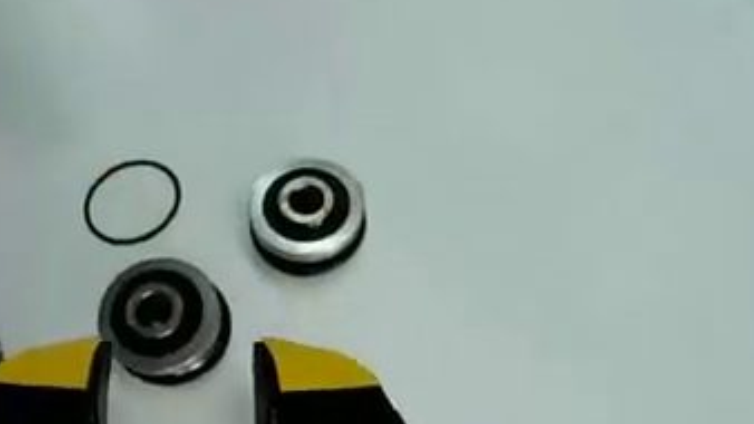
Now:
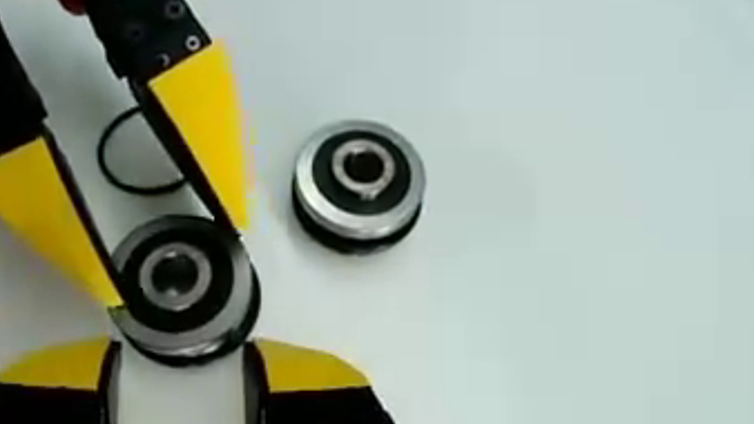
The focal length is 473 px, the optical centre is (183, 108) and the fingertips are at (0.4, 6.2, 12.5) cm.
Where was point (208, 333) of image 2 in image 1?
[188, 353]
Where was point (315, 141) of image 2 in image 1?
[265, 182]
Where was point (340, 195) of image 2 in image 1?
[288, 228]
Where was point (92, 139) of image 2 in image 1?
[79, 199]
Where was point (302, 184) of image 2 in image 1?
[256, 221]
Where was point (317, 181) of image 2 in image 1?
[268, 218]
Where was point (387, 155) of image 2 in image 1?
[326, 187]
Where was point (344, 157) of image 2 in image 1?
[289, 194]
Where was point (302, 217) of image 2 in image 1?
[259, 248]
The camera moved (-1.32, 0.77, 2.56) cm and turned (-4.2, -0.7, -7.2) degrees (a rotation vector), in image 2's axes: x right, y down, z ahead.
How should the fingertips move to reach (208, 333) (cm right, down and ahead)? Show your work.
In image 1: (188, 353)
Lens distortion: too large to triangulate
Depth by eye ~ 11.3 cm
Right of the camera ~ 0.6 cm
Down from the camera ~ 5.8 cm
From the fingertips = (right, down, depth) - fingertips = (0.6, 5.8, 11.3) - (0.4, 6.2, 12.5) = (0.2, -0.4, -1.2) cm
Would the fingertips close on that exact spot? yes
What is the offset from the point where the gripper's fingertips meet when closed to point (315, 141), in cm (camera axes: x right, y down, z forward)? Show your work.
In image 1: (265, 182)
Lens distortion: small
With the camera's turn undone = (265, 182) rotated by (4.2, 0.7, 7.2) degrees = (262, 157)
Disparity in x = 262 - 315 = -53 px
Pixels from centre = 262 - 183 = 79 px
Depth = (focal length * move right - pixels from centre * move ahead) / disparity = (473 * (-1.32) - 79 * 2.56) / (-53) = (-624.36 - 202.24) / (-53) = -826.6 / (-53) = 15.6 cm
Right of the camera = (x - centre x) * depth / focal length = (315 - 183) * 15.6 / 473 = 4.4 cm
Down from the camera = (y - centre y) * depth / focal length = (141 - 108) * 15.6 / 473 = 1.1 cm
From the fingertips = (right, down, depth) - fingertips = (4.4, 1.1, 15.6) - (0.4, 6.2, 12.5) = (4.0, -5.1, 3.1) cm
Would the fingertips close on that exact spot? no
